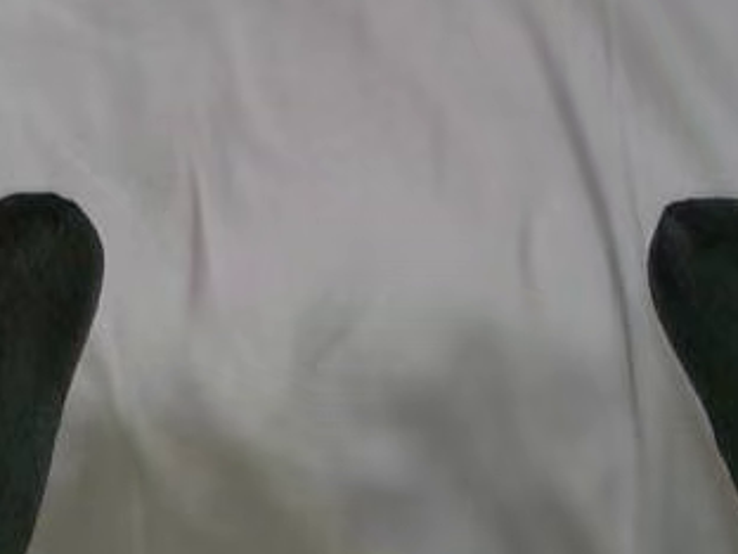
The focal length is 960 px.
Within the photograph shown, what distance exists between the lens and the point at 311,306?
40.8cm

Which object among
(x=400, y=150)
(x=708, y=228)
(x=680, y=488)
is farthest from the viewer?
(x=400, y=150)

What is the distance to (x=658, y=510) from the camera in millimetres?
376

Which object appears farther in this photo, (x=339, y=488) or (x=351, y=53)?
(x=351, y=53)

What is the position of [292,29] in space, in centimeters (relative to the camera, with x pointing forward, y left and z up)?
(52.3, 4.4, 13.9)

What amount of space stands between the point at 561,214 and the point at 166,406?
183mm

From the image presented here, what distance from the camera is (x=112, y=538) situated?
1.446 ft

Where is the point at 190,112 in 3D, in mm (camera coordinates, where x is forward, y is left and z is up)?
(496, 95, 87)

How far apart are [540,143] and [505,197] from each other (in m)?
0.032

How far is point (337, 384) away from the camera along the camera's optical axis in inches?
15.62

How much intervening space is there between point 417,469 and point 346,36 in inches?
9.36

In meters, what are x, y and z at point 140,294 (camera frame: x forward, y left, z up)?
(0.426, 0.103, -0.008)

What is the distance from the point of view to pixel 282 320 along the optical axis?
1.338 feet

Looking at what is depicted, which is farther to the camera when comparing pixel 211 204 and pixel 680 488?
pixel 211 204

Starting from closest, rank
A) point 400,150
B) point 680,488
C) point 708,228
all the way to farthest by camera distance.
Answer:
point 708,228 → point 680,488 → point 400,150

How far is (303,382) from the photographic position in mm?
399

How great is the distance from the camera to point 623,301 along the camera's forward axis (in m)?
0.378

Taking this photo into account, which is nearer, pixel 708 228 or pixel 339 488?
pixel 708 228

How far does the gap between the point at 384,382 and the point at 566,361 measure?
0.072 m

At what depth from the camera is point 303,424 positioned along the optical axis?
397 millimetres

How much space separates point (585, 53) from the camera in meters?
0.449

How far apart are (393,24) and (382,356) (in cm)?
19.9

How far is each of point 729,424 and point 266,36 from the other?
46.7 cm
